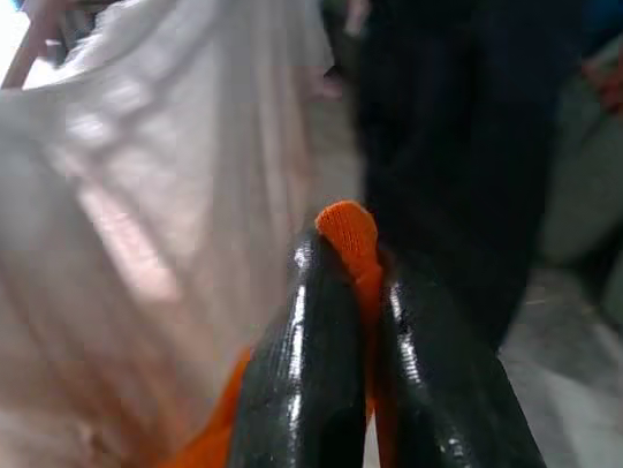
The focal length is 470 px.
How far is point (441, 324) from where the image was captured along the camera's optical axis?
0.219ft

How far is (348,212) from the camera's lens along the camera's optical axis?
0.089 meters

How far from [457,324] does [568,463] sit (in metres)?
0.933

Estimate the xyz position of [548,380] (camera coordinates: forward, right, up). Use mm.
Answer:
(894, 462, -287)

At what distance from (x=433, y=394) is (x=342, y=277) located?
0.078ft

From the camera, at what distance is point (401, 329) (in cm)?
6.7

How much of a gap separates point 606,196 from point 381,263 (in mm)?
1020

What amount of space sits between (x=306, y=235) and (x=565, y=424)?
0.954 meters

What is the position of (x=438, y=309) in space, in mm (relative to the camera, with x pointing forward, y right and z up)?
(69, 19, -11)

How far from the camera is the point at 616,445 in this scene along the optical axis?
826 millimetres

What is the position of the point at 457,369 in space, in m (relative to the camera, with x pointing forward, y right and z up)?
(0.061, 0.019, -0.018)

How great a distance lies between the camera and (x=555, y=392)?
0.879m

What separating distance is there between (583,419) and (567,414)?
31 mm

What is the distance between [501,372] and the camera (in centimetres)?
6.6

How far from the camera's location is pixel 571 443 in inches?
32.37

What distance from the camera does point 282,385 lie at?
61mm

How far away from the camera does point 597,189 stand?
0.930 m
